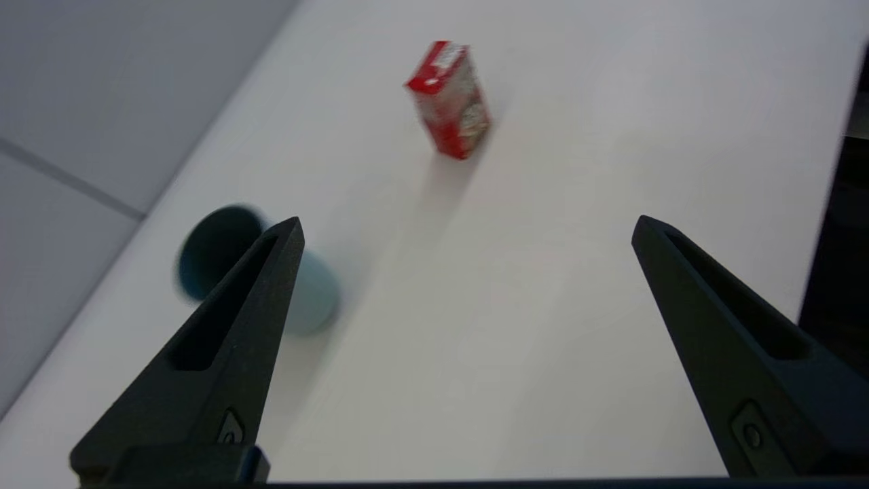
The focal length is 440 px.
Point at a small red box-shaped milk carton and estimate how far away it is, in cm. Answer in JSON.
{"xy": [442, 83], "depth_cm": 30.9}
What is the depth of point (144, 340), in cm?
40.7
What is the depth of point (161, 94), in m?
0.457
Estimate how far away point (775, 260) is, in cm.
27.5
